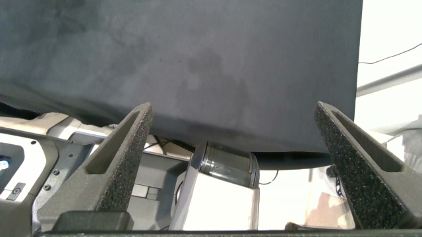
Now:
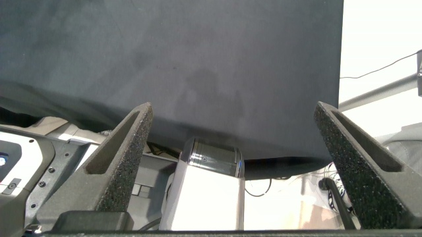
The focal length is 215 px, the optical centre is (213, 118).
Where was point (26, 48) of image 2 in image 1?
[20, 43]
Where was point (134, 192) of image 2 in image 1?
[141, 194]
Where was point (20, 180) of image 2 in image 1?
[24, 184]
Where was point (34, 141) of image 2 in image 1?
[36, 142]
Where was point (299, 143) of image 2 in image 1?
[313, 139]
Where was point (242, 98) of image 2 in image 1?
[252, 92]
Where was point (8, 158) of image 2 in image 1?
[10, 161]
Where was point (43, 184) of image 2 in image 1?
[49, 187]
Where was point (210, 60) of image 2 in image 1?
[218, 51]
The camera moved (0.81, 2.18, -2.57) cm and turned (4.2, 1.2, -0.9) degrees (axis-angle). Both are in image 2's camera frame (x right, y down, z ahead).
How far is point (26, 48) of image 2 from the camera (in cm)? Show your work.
In image 1: (20, 43)
Lens distortion: small
Corrected for the turn = (20, 43) rotated by (-4.2, -1.2, 0.9) degrees = (17, 56)
Disparity in x = 17 - 26 = -9 px, too small to triangulate
Depth ≈ 38.2 cm
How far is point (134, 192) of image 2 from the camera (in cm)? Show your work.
In image 1: (141, 194)
Lens distortion: small
Corrected for the turn = (141, 194) rotated by (-4.2, -1.2, 0.9) degrees = (132, 212)
Disparity in y = 212 - 192 = 20 px
Pixels from centre = 212 - 118 = 94 px
Depth = (focal length * move down - pixels from centre * move ahead) / disparity = (215 * 2.18 - 94 * (-2.57)) / 20 = (468.7 - (-241.58)) / 20 = 710.28 / 20 = 35.5 cm
